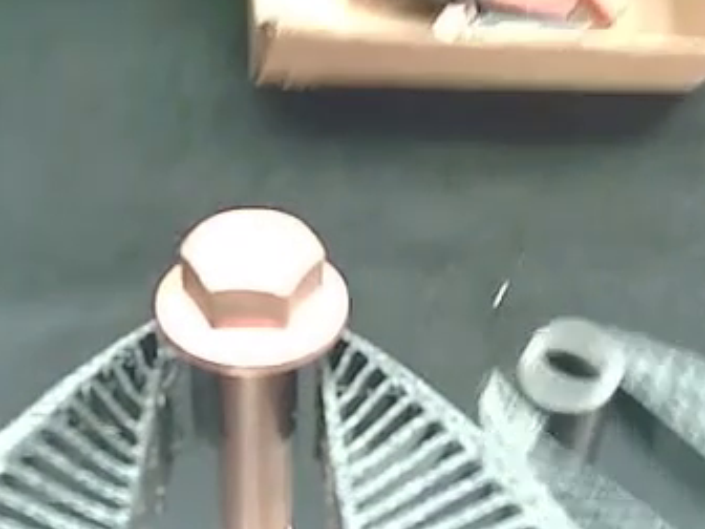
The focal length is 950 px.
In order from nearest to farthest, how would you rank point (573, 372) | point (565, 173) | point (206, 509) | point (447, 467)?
1. point (447, 467)
2. point (573, 372)
3. point (206, 509)
4. point (565, 173)

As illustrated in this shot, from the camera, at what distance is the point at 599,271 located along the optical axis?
0.298m

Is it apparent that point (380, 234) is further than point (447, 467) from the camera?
Yes

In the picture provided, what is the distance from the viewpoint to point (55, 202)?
271 mm

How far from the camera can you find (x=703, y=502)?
16.5 cm

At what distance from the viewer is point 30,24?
280mm

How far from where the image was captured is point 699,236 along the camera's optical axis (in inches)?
12.09

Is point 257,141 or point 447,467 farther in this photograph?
point 257,141

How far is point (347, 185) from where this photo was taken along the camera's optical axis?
0.945 feet

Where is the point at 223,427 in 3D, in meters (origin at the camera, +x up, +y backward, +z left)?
(-0.019, -0.111, 0.015)

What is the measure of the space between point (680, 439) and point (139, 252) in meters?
0.160

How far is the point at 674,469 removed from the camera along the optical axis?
16.9cm

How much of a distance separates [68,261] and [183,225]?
34 millimetres

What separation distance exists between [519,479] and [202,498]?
18.8 cm

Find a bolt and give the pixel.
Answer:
(248, 492)

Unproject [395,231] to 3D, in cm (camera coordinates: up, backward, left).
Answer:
(1.0, -28.8, -1.3)

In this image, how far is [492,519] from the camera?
0.280ft

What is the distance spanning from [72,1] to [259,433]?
21.3 cm
